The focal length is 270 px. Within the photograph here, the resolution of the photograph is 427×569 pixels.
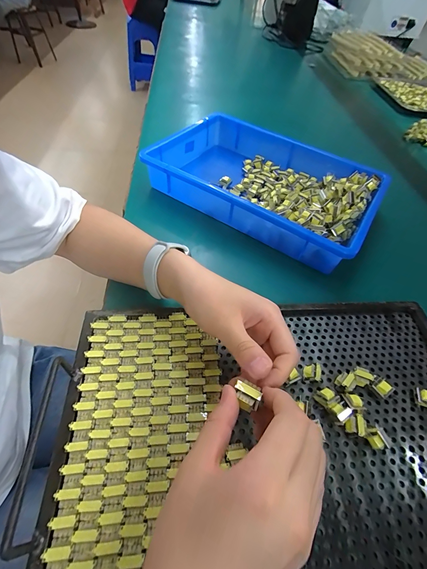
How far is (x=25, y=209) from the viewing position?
0.28 meters

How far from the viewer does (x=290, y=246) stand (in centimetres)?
39.5

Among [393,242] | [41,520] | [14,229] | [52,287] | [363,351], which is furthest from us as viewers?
[52,287]

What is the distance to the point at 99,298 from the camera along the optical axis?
1.19 meters

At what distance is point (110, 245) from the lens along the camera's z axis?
1.077 ft

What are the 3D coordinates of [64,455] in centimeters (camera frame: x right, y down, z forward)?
(-12.7, 14.6, 22.9)

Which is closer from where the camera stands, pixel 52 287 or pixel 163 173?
pixel 163 173

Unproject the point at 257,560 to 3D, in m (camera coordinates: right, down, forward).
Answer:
(0.020, 0.127, 0.123)

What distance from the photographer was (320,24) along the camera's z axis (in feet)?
4.23

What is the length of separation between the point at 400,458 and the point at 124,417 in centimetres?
26.6

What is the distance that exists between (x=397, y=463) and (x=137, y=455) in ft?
0.80

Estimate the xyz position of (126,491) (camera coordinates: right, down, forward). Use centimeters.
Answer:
(-7.0, 16.7, 21.6)

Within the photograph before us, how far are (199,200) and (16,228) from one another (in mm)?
252

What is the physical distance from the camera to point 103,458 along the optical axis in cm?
22.8

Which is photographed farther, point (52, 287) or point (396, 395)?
point (52, 287)

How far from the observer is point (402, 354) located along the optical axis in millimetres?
323

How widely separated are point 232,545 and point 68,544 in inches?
6.01

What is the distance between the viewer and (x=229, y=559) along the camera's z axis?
0.12m

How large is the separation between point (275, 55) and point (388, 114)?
28.56 inches

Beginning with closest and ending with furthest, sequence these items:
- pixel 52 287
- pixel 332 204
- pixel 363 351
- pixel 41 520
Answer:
pixel 41 520 < pixel 363 351 < pixel 332 204 < pixel 52 287

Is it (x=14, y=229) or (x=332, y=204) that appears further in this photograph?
(x=332, y=204)

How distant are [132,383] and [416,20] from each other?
180.2 centimetres

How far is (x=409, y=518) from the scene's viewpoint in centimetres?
23.3
